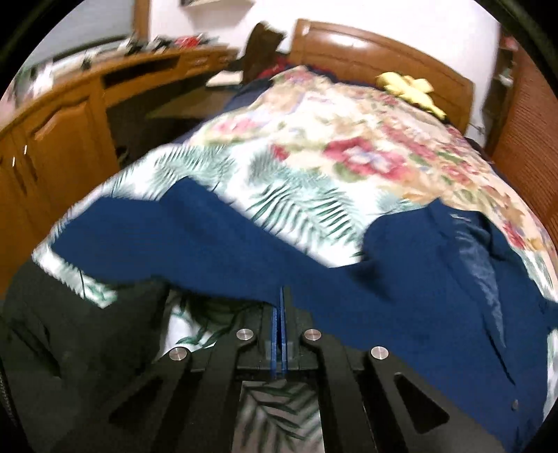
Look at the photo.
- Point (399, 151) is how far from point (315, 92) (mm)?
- about 578 mm
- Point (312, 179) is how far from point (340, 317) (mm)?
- about 232 mm
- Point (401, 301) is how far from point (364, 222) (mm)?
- about 128 mm
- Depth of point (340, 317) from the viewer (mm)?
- about 140 mm
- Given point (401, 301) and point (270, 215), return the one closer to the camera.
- point (401, 301)
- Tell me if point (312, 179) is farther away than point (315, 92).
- no
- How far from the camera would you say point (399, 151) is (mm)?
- about 502 mm
